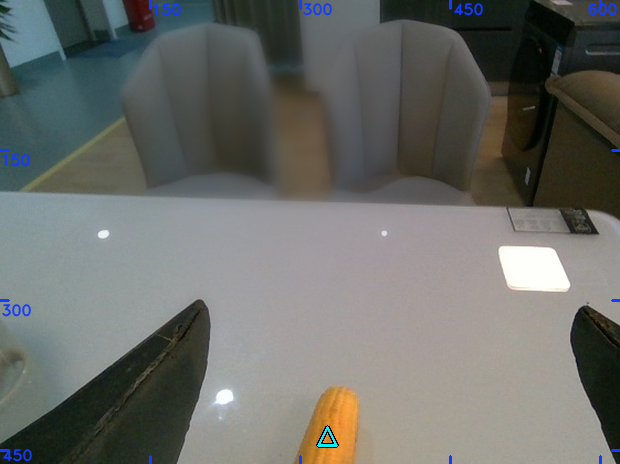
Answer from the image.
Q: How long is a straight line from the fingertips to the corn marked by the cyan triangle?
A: Roughly 31.8 centimetres.
